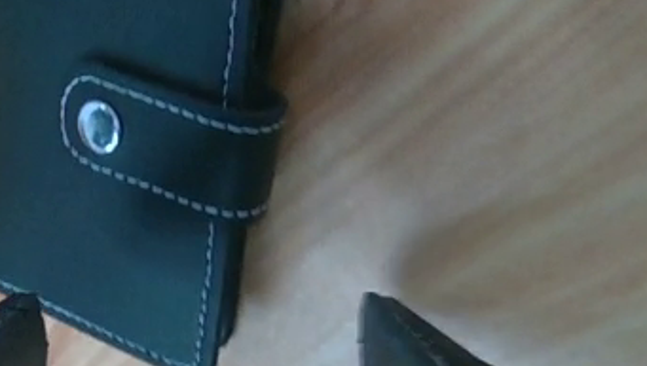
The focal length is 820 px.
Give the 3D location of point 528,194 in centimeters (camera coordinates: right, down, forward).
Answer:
(3.3, 0.2, 14.0)

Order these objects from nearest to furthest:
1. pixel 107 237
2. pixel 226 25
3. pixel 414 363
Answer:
pixel 414 363 → pixel 226 25 → pixel 107 237

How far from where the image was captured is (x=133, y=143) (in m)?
0.147

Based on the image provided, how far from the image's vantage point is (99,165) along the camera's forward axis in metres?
0.153

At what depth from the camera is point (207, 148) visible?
140 mm

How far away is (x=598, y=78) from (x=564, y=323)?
42mm

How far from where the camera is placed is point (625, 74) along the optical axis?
0.419 feet

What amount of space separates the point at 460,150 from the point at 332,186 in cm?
2.6

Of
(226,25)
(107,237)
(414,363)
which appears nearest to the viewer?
(414,363)

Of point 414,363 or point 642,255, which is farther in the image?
point 642,255

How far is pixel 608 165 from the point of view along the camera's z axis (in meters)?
0.133

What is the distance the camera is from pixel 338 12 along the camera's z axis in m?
0.144

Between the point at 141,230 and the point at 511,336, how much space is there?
0.071 m

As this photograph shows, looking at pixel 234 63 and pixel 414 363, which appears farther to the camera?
pixel 234 63

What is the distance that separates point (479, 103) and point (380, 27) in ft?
0.068

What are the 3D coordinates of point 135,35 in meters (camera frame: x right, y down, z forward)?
(-0.033, -0.026, 0.142)

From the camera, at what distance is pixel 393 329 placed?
0.124m

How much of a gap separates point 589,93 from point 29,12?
0.328 feet

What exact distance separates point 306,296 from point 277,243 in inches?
0.49

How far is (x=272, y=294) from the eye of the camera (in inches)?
6.74

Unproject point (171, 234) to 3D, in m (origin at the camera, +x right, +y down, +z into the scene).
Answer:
(-0.029, 0.010, 0.152)

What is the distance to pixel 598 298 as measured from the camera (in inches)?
5.53

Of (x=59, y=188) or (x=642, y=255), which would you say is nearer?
(x=642, y=255)
